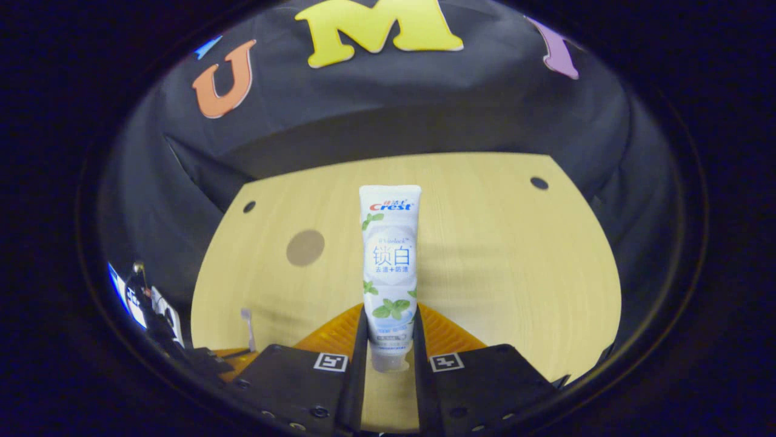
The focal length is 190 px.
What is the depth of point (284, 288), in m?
0.34
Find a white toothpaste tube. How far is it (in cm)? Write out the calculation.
Pixel: (389, 202)
Opposite edges: (363, 279), (416, 278)
Span in the image = √((416 - 363)² + (279 - 278)²) = 53 px
Actual span ≈ 3.3 cm
Depth = focal length × actual span / span in the image = 190 × 3.3 / 53 = 11.8 cm
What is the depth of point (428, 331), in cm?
9.9
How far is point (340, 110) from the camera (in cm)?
39.5
